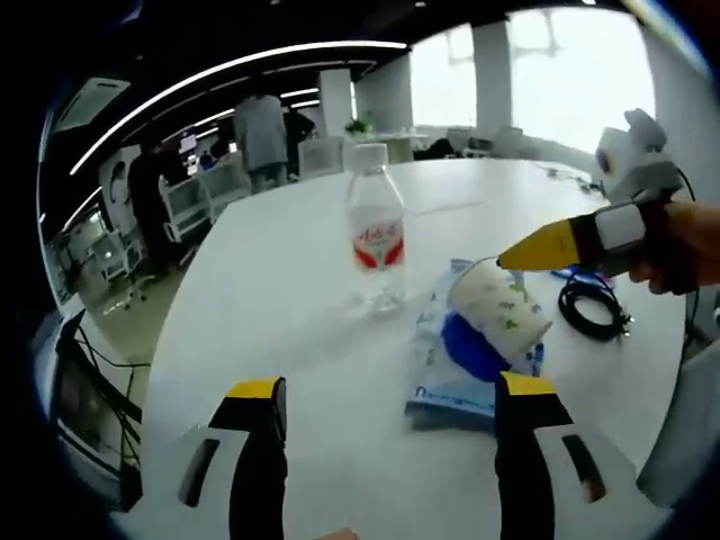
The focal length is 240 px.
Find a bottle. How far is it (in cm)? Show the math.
Position in the image: (374, 201)
Endpoints: (349, 228), (402, 227)
Span in pixels = sqrt((402 - 349)^2 + (228 - 227)^2) = 53 px
Real span: about 4.8 cm
Depth = focal length * real span / span in pixels = 240 * 4.8 / 53 = 21.7 cm
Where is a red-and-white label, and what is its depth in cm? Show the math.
Position in the image: (378, 246)
Endpoints: (353, 250), (403, 242)
Span in pixels = sqrt((403 - 353)^2 + (250 - 242)^2) = 51 px
Real span: about 4.7 cm
Depth = focal length * real span / span in pixels = 240 * 4.7 / 51 = 22.1 cm
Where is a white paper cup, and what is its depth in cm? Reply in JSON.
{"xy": [496, 304], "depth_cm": 17.4}
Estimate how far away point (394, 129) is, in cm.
441.2
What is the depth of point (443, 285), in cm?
28.2
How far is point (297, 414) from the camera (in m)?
0.172
